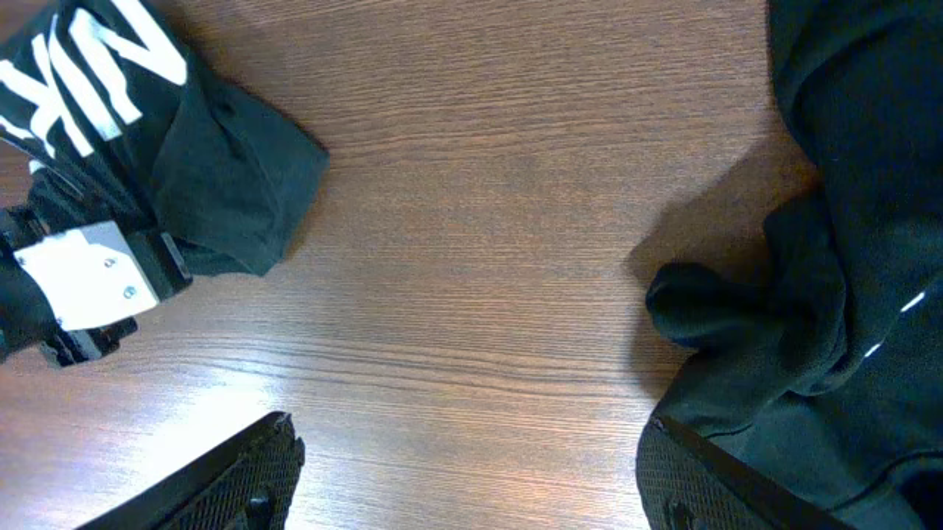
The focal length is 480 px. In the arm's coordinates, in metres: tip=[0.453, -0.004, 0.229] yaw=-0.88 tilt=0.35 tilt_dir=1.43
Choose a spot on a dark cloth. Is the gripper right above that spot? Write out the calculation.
Dark cloth: at (806, 387)
Where the gripper would land: (554, 258)
Gap right in the image: about 0.128 m
Gap up in the image: about -0.048 m
Image right, in the arm's axes = (cos(yaw), sin(yaw)) = (cos(-0.88), sin(-0.88)) = (0.637, -0.771)
Image up, in the arm's axes = (-sin(yaw), cos(yaw)) = (0.771, 0.637)
Move = gap right * image right + gap up * image up = 0.128 * (0.637, -0.771) + (-0.048) * (0.771, 0.637) = (0.045, -0.129) m
Goal = tip + move = (0.453, -0.004) + (0.045, -0.129) = (0.498, -0.133) m
Length of the move = sqrt(0.045^2 + (-0.129)^2) = 0.137 m
Lined up (within 0.02 m)? 0.137 >= 0.02, so no
